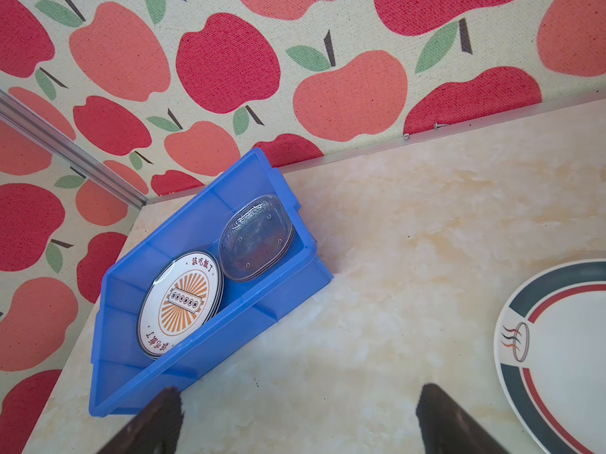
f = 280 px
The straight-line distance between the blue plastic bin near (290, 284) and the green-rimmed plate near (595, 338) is 0.294 meters.
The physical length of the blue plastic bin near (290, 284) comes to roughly 0.365 meters.
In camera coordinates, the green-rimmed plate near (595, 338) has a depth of 0.246 meters.
